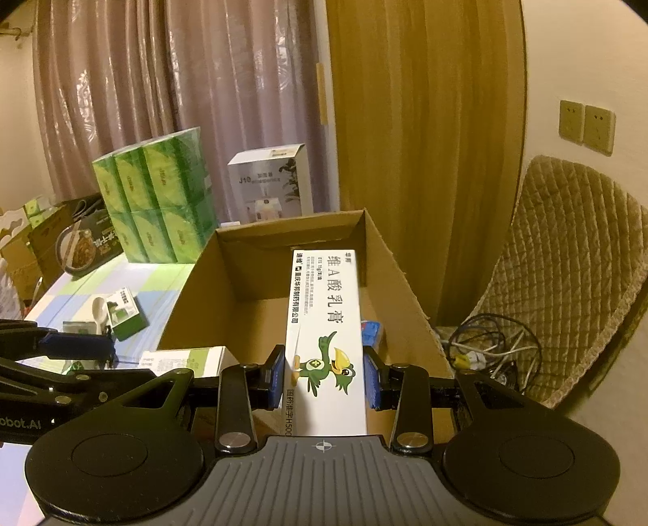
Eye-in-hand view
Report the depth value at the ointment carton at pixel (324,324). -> I'd say 14 cm.
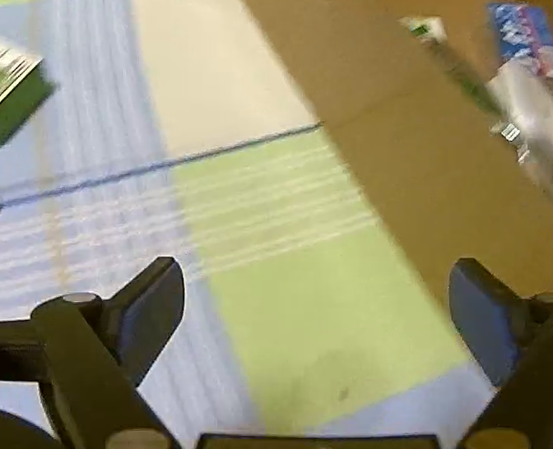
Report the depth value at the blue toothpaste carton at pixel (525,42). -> I'd say 40 cm.
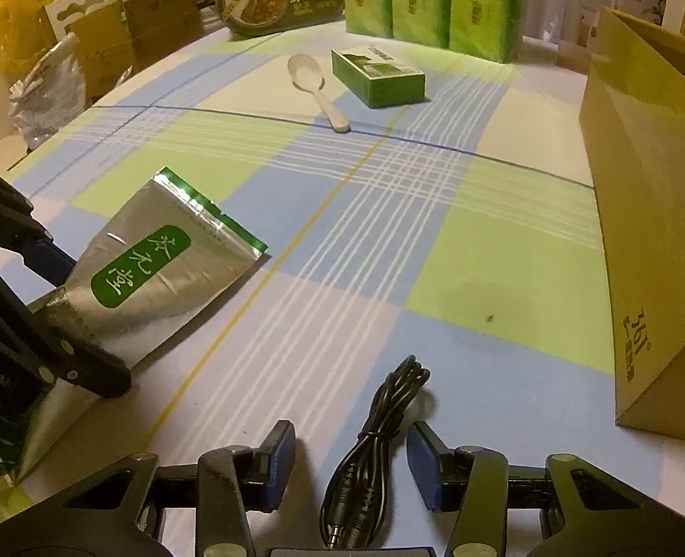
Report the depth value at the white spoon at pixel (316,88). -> I'd say 42 cm.
